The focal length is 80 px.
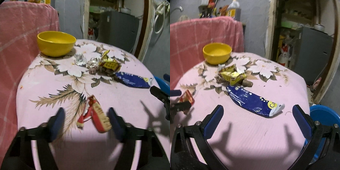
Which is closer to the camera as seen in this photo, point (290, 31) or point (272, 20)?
point (272, 20)

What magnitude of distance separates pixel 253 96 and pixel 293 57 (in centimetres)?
123.2

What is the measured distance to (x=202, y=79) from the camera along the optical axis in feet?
0.769

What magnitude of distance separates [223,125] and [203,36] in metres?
0.400

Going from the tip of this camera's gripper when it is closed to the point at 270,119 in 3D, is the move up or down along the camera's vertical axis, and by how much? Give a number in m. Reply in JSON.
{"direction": "down", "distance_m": 0.039}

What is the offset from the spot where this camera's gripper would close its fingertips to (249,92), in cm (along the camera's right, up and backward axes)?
(-1.8, 1.5, -6.8)

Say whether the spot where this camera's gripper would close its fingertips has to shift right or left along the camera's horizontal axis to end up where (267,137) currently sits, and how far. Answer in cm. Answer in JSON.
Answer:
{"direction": "right", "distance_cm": 1.8}

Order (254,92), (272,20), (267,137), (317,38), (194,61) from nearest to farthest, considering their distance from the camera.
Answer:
(267,137) < (254,92) < (194,61) < (272,20) < (317,38)

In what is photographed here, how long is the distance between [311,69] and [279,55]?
77.6 centimetres

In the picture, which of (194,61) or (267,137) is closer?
(267,137)

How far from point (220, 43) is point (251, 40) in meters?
0.404

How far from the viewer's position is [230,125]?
0.449ft

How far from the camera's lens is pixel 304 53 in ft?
2.766

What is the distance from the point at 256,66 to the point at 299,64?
0.901 metres

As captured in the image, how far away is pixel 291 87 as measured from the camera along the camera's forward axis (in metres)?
0.240

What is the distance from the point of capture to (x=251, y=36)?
2.129 ft

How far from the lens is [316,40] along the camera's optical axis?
0.678m

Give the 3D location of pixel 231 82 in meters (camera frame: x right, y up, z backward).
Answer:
(-0.060, 0.005, -0.197)

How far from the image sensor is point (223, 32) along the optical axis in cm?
38.6

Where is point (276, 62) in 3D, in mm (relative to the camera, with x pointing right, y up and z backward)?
(457, 471, -1591)

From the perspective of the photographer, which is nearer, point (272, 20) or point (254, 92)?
point (254, 92)

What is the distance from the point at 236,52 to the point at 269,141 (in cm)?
62.2

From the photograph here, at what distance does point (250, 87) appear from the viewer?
0.239 metres

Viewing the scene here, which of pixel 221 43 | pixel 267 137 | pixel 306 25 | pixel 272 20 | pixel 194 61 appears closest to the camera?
pixel 267 137

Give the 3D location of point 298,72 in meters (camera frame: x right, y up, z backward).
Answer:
(0.625, 0.177, -1.023)

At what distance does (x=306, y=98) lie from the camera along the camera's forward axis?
213 mm

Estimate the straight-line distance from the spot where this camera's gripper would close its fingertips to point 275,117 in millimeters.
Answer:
60
